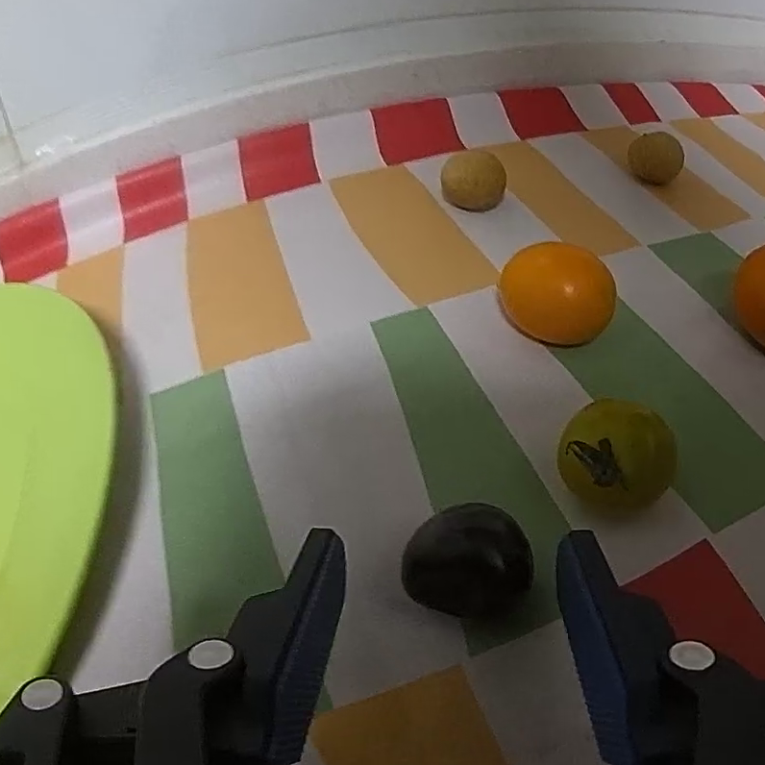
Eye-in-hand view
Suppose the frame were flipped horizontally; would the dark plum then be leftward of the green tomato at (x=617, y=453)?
No.
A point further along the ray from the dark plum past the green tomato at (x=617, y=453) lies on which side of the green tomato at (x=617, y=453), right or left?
Right.
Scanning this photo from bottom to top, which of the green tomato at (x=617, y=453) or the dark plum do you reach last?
The green tomato.
